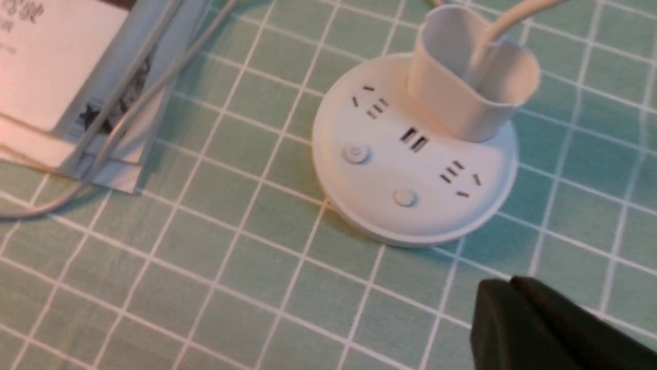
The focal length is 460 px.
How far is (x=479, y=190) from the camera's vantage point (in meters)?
0.292

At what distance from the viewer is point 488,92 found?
27.6cm

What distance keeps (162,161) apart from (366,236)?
15.4 centimetres

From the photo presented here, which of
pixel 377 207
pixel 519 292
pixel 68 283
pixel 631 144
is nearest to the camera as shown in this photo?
pixel 519 292

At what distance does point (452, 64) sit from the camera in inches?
11.01

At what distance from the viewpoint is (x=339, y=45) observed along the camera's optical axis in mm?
358

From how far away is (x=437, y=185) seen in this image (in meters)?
0.293

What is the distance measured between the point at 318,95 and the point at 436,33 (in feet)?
0.344

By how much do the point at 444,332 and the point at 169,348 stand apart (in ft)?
0.575

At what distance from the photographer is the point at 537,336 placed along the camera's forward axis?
0.299 feet

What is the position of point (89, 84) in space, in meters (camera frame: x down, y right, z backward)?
(-0.071, -0.161, -0.315)

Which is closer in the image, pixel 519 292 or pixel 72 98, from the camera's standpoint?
pixel 519 292

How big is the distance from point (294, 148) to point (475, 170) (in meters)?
0.125

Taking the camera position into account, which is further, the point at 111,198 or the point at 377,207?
the point at 111,198

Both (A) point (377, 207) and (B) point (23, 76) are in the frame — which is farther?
(B) point (23, 76)

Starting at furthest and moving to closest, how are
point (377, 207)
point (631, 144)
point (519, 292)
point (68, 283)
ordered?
point (631, 144) → point (68, 283) → point (377, 207) → point (519, 292)

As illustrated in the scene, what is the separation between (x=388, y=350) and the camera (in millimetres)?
295

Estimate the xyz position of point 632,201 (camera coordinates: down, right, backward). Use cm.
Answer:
(0.8, 20.8, -31.9)

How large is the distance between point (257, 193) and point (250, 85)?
0.280ft

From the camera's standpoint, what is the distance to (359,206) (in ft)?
0.954

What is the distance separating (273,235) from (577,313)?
23.5 cm

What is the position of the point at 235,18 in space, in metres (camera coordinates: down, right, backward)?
(-0.135, -0.073, -0.366)

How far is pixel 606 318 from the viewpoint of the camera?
11.74 inches
